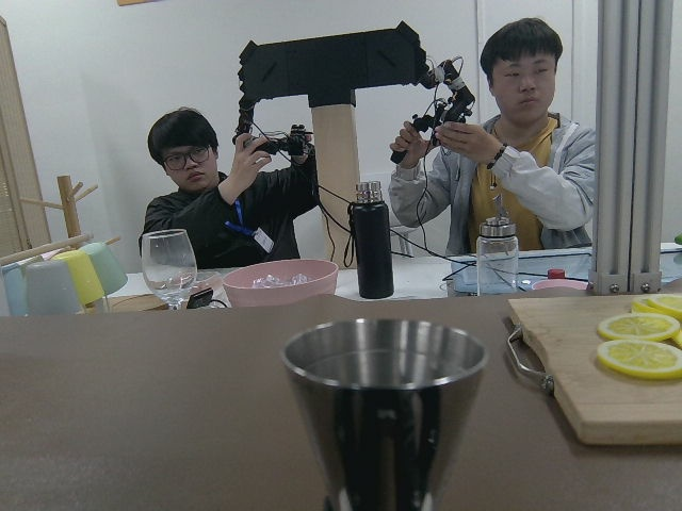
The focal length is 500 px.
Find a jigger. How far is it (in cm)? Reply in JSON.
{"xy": [385, 388], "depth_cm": 13.9}
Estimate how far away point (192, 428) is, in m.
0.361
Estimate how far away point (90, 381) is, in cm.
45.7
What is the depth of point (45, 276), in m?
0.748
